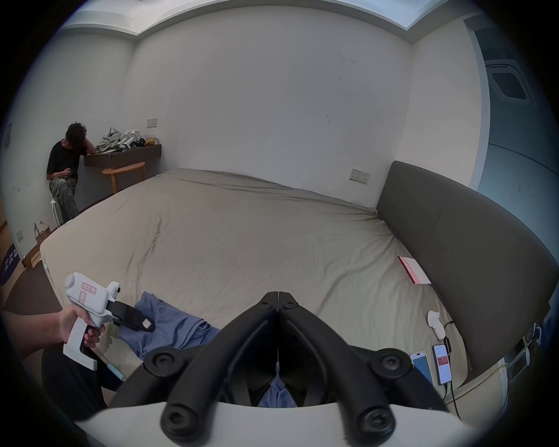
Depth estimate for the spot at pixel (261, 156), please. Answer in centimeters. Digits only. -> 133.1
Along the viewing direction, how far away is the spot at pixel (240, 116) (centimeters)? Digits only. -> 118.5
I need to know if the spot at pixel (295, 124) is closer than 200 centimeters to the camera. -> yep
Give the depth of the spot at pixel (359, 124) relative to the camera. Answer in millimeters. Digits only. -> 1096
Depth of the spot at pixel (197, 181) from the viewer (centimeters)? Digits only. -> 114.7
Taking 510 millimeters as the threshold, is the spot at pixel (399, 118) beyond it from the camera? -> yep
